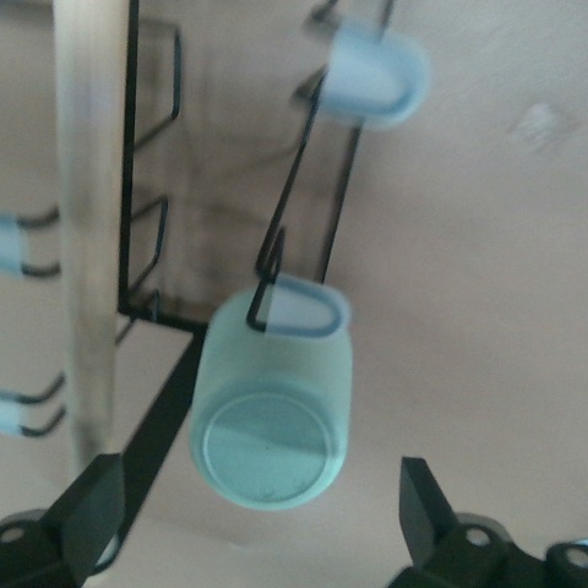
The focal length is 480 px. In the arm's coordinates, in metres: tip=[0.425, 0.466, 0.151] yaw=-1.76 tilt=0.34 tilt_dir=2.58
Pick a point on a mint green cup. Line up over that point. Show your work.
Mint green cup: at (271, 410)
Going straight down, the gripper lands at: (275, 431)
Error right in the image ≈ -0.002 m
Error up in the image ≈ 0.009 m
Image right, in the arm's axes = (cos(yaw), sin(yaw)) = (cos(-1.76), sin(-1.76)) = (-0.188, -0.982)
Image up, in the arm's axes = (-sin(yaw), cos(yaw)) = (0.982, -0.188)
Move = error right × image right + error up × image up = -0.002 × (-0.188, -0.982) + 0.009 × (0.982, -0.188) = (0.009, 0.000) m
Target = tip + move = (0.425, 0.466) + (0.009, 0.000) = (0.434, 0.466) m
Length of the move = √(0.009² + 0.000²) = 0.009 m
Lined up before the move (within 0.02 m)? 0.009 < 0.02, so yes
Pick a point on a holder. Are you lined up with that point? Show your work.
Holder: at (148, 263)
Going straight down, the gripper lands at: (275, 431)
Error right in the image ≈ -0.106 m
Error up in the image ≈ 0.012 m
Image right, in the arm's axes = (cos(yaw), sin(yaw)) = (cos(-1.76), sin(-1.76)) = (-0.188, -0.982)
Image up, in the arm's axes = (-sin(yaw), cos(yaw)) = (0.982, -0.188)
Move = error right × image right + error up × image up = -0.106 × (-0.188, -0.982) + 0.012 × (0.982, -0.188) = (0.032, 0.102) m
Target = tip + move = (0.425, 0.466) + (0.032, 0.102) = (0.457, 0.568) m
Length of the move = √(0.032² + 0.102²) = 0.107 m
Lined up (within 0.02 m)? 0.107 ≥ 0.02, so no
